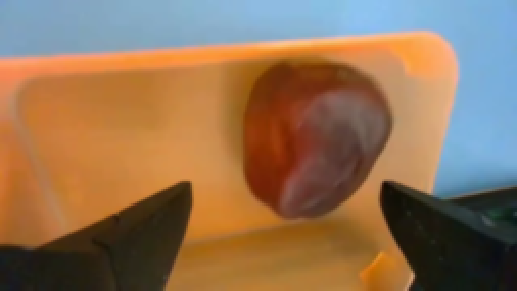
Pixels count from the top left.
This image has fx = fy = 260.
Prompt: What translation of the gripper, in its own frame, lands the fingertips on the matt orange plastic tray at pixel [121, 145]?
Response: 8.5 centimetres to the left; 0.7 centimetres up; 3.4 centimetres forward

